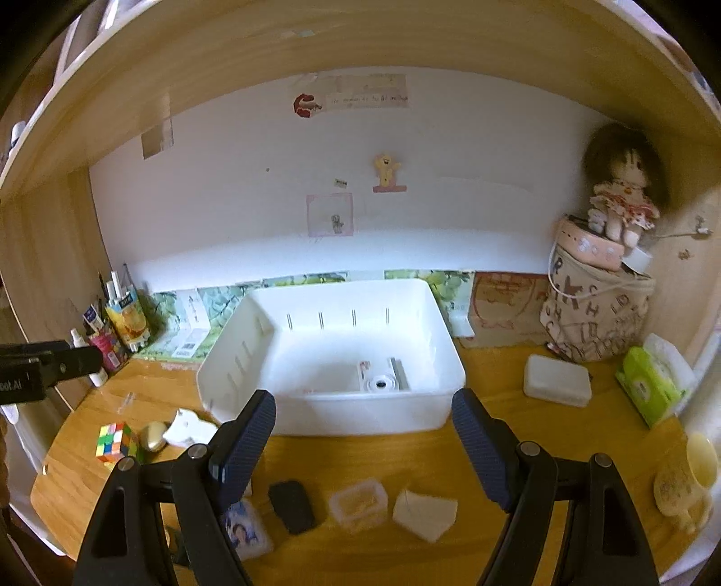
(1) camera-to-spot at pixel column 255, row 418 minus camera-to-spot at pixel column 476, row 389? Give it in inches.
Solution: -10.7
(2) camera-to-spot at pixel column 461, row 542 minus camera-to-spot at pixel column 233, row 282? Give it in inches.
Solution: -10.9
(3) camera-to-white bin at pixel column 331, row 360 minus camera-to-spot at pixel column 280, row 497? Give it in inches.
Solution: 8.0
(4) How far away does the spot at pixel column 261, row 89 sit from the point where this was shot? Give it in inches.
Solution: 11.4
